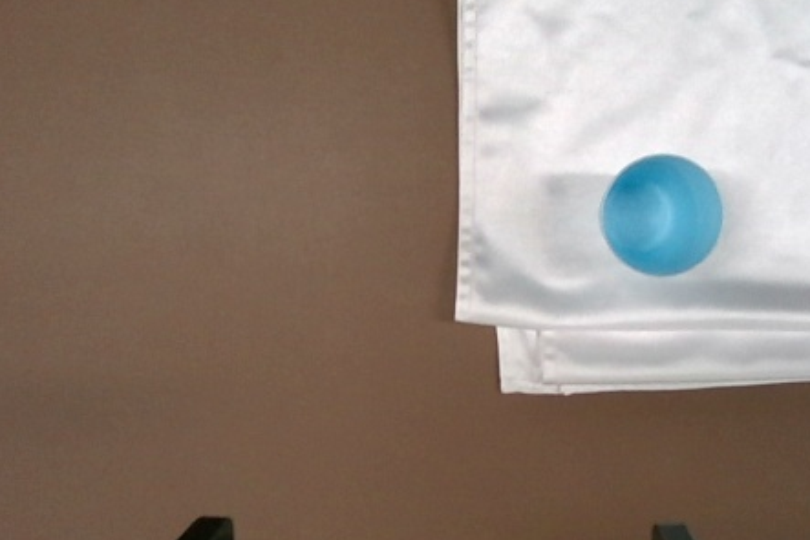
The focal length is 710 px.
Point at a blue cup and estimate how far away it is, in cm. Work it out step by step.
Position in the image: (662, 205)
Endpoints: (619, 258), (705, 172)
Apparent span = sqrt((705 - 619)**2 + (258 - 172)**2) = 122 px
Physical span ~ 7.3 cm
Distance = focal length * physical span / apparent span = 710 * 7.3 / 122 = 42.5 cm
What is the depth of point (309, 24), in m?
0.511
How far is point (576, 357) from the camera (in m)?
0.519
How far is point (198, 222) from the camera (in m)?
0.525
